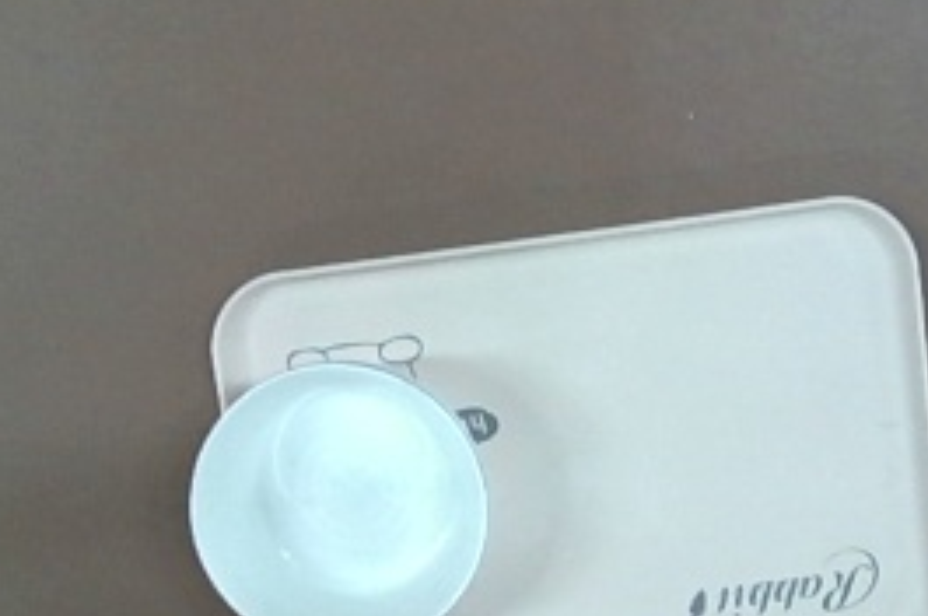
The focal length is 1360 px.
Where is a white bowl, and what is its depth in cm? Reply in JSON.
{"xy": [341, 481], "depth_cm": 58.1}
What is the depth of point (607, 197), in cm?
58.3
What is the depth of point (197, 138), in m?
0.580
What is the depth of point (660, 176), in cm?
58.2
